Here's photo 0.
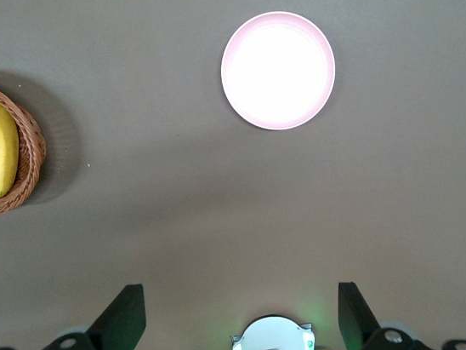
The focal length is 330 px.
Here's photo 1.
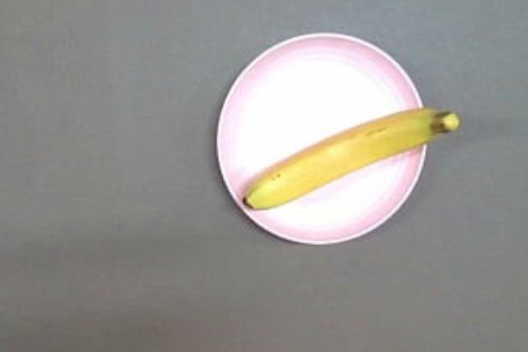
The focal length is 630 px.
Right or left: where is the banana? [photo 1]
Right.

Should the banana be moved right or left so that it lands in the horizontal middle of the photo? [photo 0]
Right.

